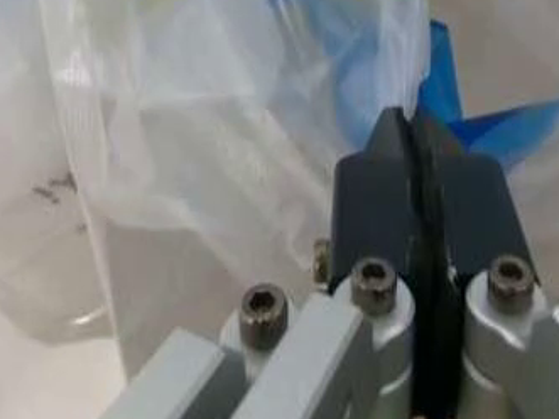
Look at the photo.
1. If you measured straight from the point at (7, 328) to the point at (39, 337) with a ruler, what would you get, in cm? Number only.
5.5
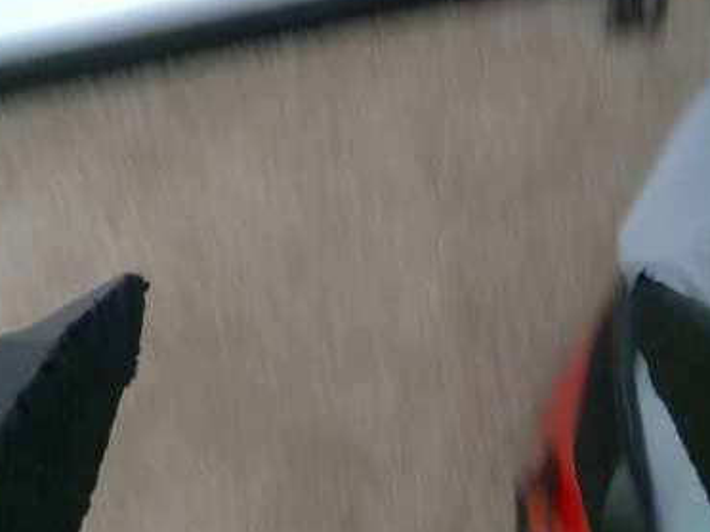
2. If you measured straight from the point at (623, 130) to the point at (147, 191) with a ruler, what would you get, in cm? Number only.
43.6
